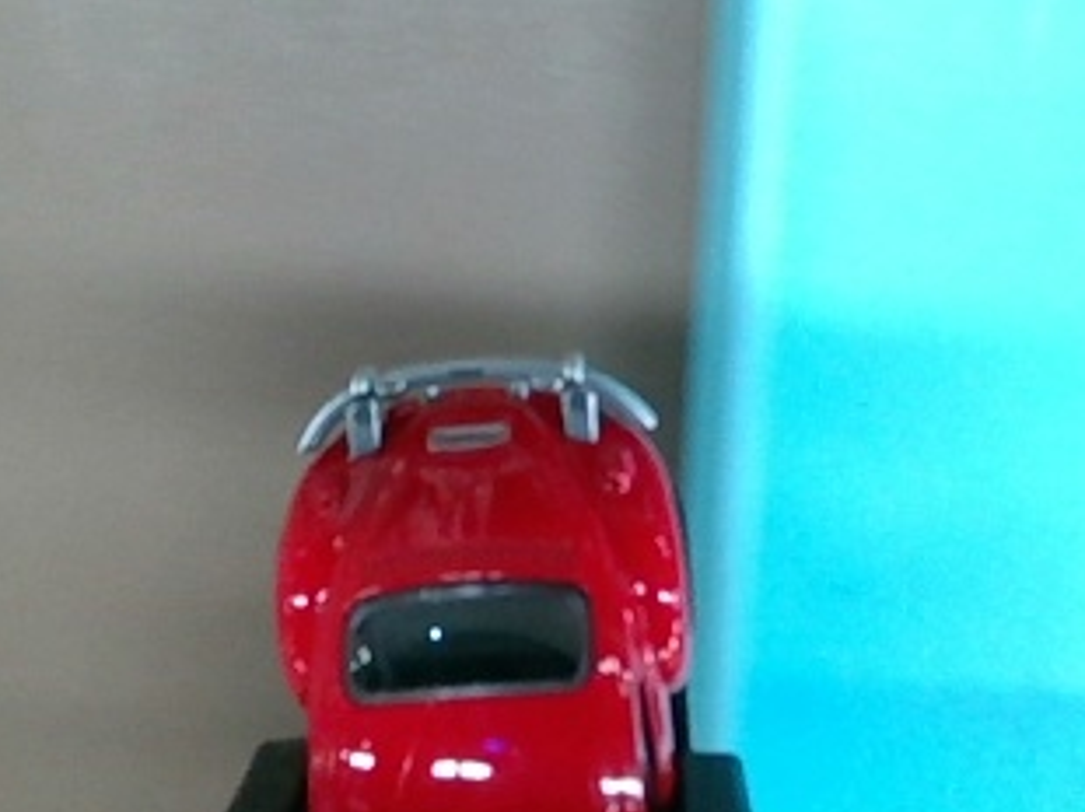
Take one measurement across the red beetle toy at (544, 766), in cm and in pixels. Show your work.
Actual span: about 3.6 cm
Edge pixels: (314, 774), (675, 762)
Span in pixels = sqrt((675 - 314)^2 + (774 - 762)^2) = 361 px
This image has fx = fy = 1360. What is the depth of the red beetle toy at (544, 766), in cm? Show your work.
Distance from the camera = focal length * actual span / span in pixels = 1360 * 3.6 / 361 = 13.6 cm
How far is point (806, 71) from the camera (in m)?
0.314
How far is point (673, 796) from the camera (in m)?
0.143
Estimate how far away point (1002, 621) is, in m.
0.341
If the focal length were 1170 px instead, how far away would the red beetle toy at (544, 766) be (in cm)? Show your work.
Distance from the camera = focal length * actual span / span in pixels = 1170 * 3.6 / 361 = 11.7 cm
